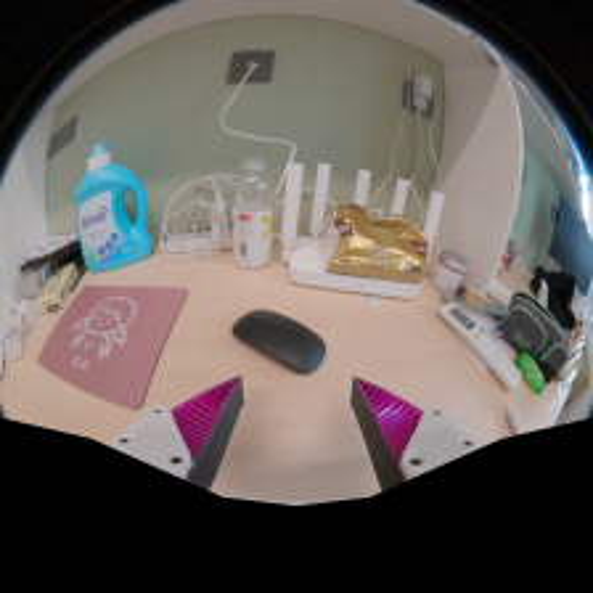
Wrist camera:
position of the white router wrt camera, x right, y down, z forward, units centimetres?
(1.9, -6.1, 37.4)
Please state where the blue detergent bottle is relative to the camera as three numbers (x, y, z) in centimetres, using axes x right, y down, z forward.
(-37.1, -11.5, 32.4)
In the camera's frame, with x right, y down, z forward, what is the (x, y, z) position of the small black mouse in centimetres?
(-1.6, 4.4, 24.2)
